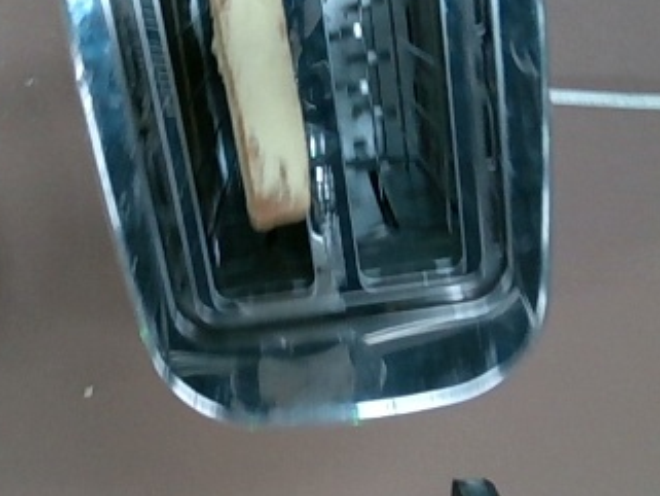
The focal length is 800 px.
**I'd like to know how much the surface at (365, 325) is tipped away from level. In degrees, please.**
3°

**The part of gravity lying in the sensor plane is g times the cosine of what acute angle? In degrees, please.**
69°

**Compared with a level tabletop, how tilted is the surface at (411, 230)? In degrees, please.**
86°

